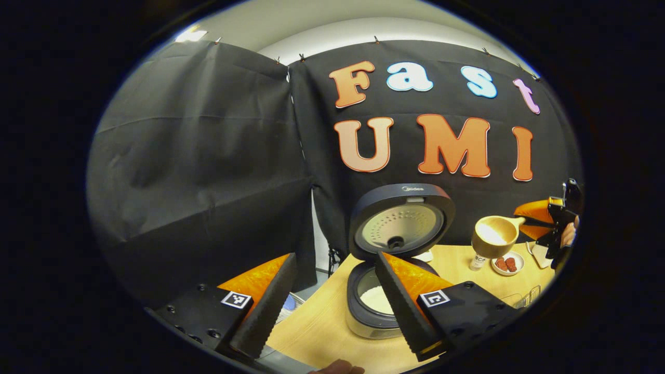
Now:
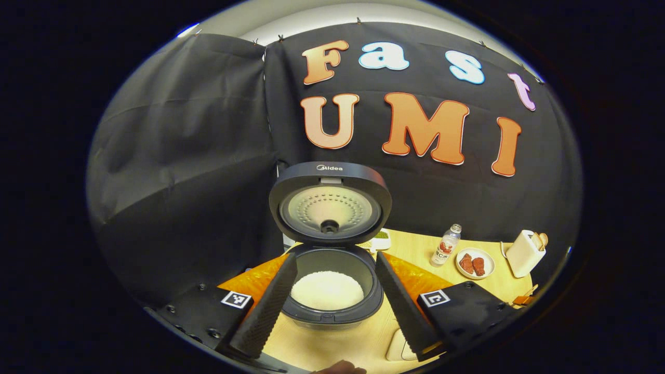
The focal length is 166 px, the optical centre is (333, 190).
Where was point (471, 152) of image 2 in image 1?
[495, 164]
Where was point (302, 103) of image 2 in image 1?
[336, 127]
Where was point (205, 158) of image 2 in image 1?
[245, 181]
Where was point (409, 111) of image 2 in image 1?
[439, 132]
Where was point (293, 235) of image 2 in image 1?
[359, 253]
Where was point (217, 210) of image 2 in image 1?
[257, 234]
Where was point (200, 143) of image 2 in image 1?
[239, 165]
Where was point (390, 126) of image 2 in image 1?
[424, 147]
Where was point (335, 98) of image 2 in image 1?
[370, 122]
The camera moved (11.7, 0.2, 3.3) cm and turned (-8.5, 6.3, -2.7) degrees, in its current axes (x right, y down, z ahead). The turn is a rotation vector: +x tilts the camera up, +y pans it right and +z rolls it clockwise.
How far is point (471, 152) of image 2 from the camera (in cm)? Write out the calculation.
In image 1: (495, 164)
Lens distortion: too large to triangulate
Estimated depth ≈ 50.9 cm
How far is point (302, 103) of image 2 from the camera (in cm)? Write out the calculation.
In image 1: (336, 127)
Lens distortion: too large to triangulate
Estimated depth ≈ 79.9 cm
